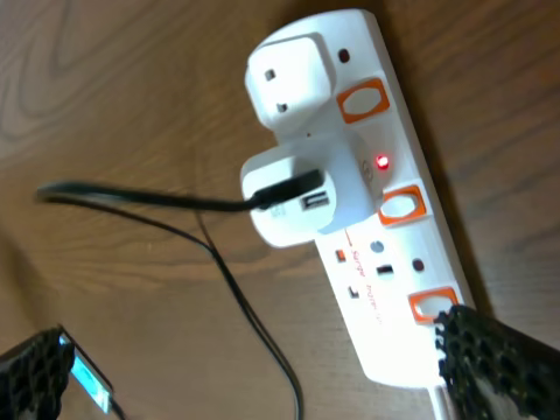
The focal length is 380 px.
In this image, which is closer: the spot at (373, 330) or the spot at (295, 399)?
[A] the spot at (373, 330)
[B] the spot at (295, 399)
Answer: [A]
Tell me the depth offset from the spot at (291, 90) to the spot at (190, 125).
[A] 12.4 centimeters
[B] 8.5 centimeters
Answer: [B]
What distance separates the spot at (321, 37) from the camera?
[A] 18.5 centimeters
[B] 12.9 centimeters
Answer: [A]
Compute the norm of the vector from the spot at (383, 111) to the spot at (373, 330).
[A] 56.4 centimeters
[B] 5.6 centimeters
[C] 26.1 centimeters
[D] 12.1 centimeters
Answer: [D]
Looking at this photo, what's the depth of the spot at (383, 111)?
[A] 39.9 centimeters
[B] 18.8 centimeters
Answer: [B]
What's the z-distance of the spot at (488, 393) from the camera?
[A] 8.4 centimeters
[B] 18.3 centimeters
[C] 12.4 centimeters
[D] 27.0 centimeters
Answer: [A]
